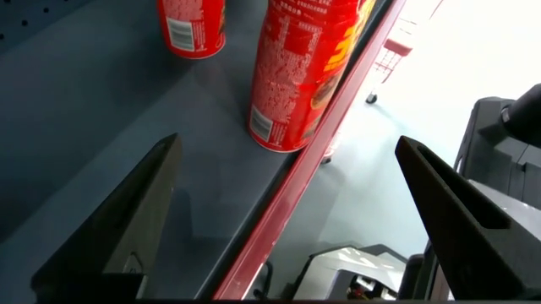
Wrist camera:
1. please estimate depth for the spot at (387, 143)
1422 mm
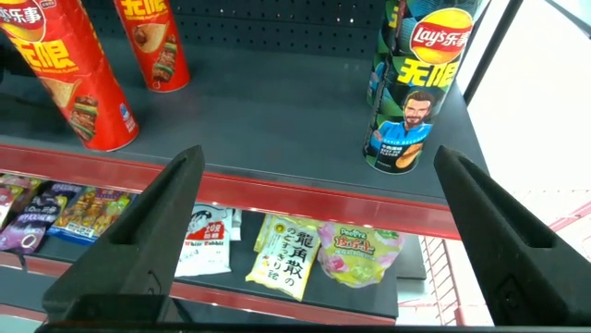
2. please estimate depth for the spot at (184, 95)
459 mm
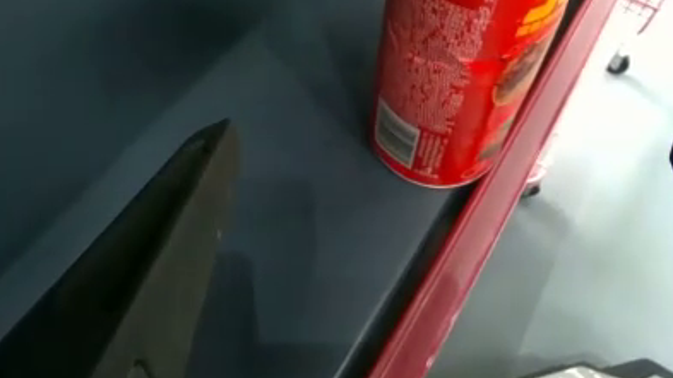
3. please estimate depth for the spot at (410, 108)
216 mm
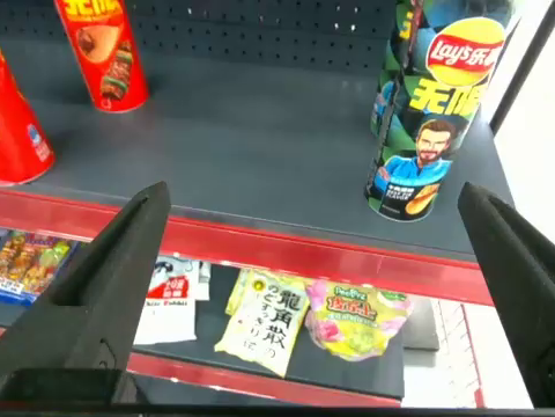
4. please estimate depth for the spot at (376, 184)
338 mm
